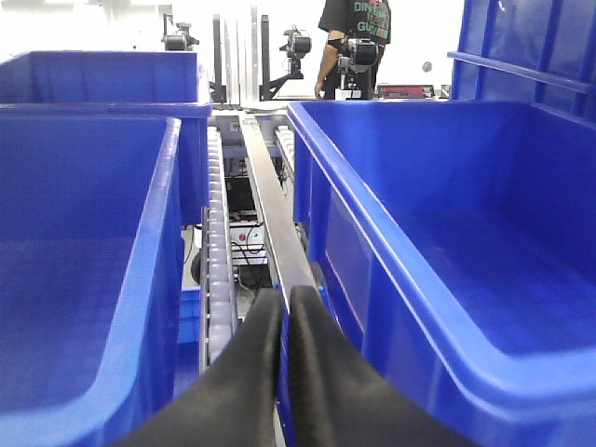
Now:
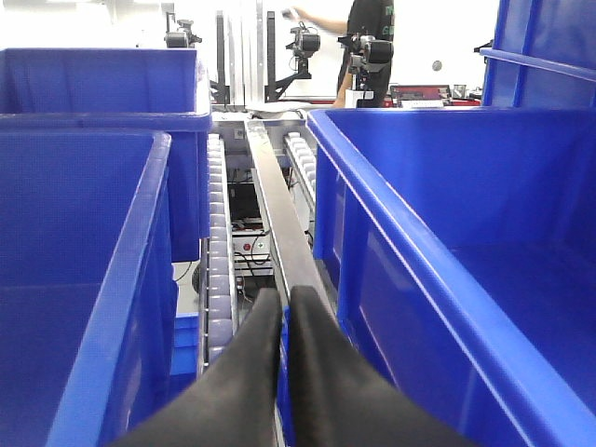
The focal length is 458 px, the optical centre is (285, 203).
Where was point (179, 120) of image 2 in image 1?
[186, 108]
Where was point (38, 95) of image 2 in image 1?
[58, 91]
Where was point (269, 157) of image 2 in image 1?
[261, 146]
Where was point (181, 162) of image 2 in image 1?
[186, 143]
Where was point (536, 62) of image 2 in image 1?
[493, 64]
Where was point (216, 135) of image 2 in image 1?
[214, 128]
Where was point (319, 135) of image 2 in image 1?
[297, 123]
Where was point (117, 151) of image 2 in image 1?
[137, 132]
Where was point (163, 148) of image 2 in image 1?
[175, 128]
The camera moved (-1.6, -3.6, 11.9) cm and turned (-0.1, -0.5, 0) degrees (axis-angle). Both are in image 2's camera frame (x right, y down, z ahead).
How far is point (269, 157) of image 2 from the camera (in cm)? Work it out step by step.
Match in image 1: (261, 146)
Lens distortion: small
With the camera's turn undone = (261, 146) rotated by (0.1, 0.5, 0) degrees = (265, 145)
Disparity in y = 145 - 157 = -12 px
Pixels from centre = 145 - 203 = -58 px
Depth = (focal length · move down - pixels from centre · move ahead) / disparity = (458 · (-3.6) - (-58) · 11.9) / (-12) = (-1648.8 - (-690.2)) / (-12) = -958.6 / (-12) = 79.9 cm
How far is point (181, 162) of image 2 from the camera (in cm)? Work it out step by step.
Match in image 1: (186, 143)
Lens distortion: small
With the camera's turn undone = (186, 143) rotated by (0.1, 0.5, 0) degrees = (190, 142)
Disparity in y = 142 - 162 = -20 px
Pixels from centre = 142 - 203 = -61 px
Depth = (focal length · move down - pixels from centre · move ahead) / disparity = (458 · (-3.6) - (-61) · 11.9) / (-20) = (-1648.8 - (-725.9)) / (-20) = -922.9 / (-20) = 46.1 cm
